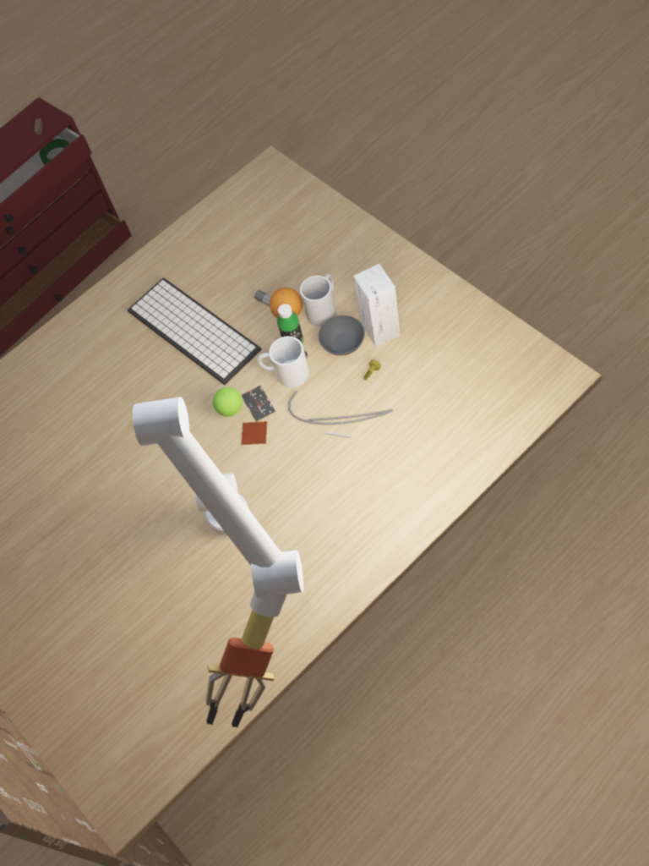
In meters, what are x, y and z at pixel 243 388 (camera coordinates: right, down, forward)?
(-0.193, -0.106, 2.355)

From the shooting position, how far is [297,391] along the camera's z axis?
2.325m

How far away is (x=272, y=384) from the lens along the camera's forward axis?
2.350 m

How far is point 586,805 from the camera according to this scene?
2558 mm

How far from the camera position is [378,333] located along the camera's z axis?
7.612 feet

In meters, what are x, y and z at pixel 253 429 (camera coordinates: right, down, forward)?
(-0.167, -0.009, 2.294)

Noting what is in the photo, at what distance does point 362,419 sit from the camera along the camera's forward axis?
226.4 cm

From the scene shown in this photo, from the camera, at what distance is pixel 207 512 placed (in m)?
2.167

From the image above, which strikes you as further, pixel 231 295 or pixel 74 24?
pixel 74 24

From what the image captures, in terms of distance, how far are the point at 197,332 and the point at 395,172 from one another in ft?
5.191

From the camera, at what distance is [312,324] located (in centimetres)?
241.7

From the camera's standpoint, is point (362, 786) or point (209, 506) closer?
point (209, 506)

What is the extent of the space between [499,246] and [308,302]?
1.363 metres

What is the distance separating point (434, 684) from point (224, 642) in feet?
3.009

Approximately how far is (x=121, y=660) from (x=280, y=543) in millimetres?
416

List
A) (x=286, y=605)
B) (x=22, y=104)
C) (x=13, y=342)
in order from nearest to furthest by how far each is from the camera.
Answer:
(x=286, y=605) → (x=13, y=342) → (x=22, y=104)

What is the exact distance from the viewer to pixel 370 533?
6.990 feet

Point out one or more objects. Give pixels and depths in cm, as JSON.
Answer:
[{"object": "tile", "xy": [253, 433], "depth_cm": 228.8}]
